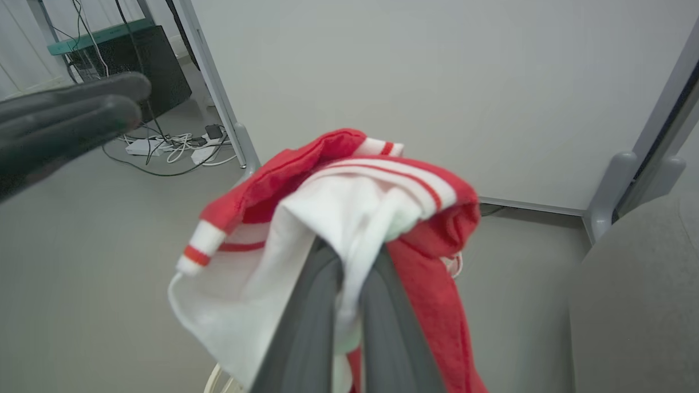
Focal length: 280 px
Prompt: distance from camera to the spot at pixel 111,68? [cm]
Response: Along the camera's viewing axis, the spot at pixel 111,68 is 141.7cm out.

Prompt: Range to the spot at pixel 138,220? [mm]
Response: Measured from the camera, the spot at pixel 138,220 is 941mm away.

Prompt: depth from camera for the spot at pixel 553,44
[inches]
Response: The depth of the spot at pixel 553,44 is 17.9in.

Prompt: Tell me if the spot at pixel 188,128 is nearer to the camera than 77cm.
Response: no

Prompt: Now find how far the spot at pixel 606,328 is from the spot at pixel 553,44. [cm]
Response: The segment joining the spot at pixel 553,44 and the spot at pixel 606,328 has a length of 43.9cm.

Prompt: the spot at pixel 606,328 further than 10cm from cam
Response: yes

